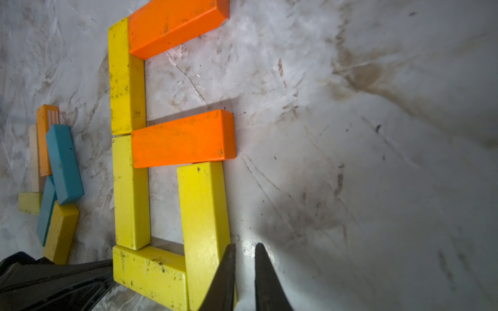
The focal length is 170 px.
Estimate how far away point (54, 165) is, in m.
0.210
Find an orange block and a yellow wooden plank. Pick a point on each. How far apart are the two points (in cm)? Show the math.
Orange block: pixel (165, 23), depth ≈ 12.4 cm
Yellow wooden plank: pixel (132, 213), depth ≈ 14.3 cm
Gap across the image ≈ 13.6 cm
Depth gap = 14.3 − 12.4 = 1.9 cm
Distance = √(gap across the image² + depth gap²) = √(13.6² + 1.9²) = 13.7 cm
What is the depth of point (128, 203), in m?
0.144
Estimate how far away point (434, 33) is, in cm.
7.2
